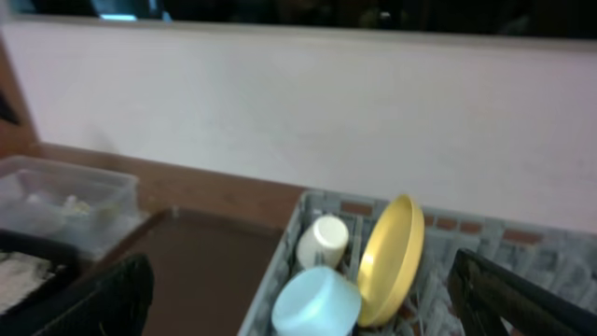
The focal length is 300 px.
Q: What is the remaining forward travel for the fingers to reach the yellow plate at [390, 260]? Answer in m.
A: 0.282 m
Q: Is the yellow plate to your left, gripper-wise? (yes/no)
A: no
